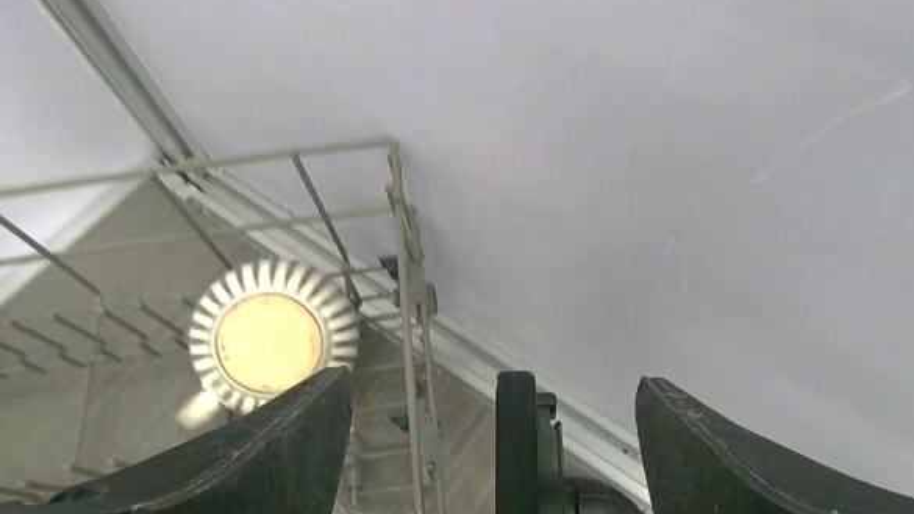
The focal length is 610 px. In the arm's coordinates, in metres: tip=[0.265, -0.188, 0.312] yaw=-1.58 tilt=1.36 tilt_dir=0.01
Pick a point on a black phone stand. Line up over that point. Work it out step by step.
Black phone stand: pixel (539, 513)
Going straight down, the gripper lands at: (503, 438)
Offset right in the picture ≈ 0.010 m
Offset up in the picture ≈ -0.020 m
Picture right, in the arm's axes = (cos(yaw), sin(yaw)) = (cos(-1.58), sin(-1.58)) = (-0.009, -1.000)
Picture up, in the arm's axes = (-sin(yaw), cos(yaw)) = (1.000, -0.009)
Move = offset right · picture right + offset up · picture up = 0.010 · (-0.009, -1.000) + (-0.020) · (1.000, -0.009) = (-0.020, -0.010) m
Goal = tip + move = (0.265, -0.188) + (-0.020, -0.010) = (0.245, -0.198) m
Length of the move = √((-0.020)² + (-0.010)²) = 0.022 m
Already lined up (within 0.02 m)? 0.022 ≥ 0.02, so no
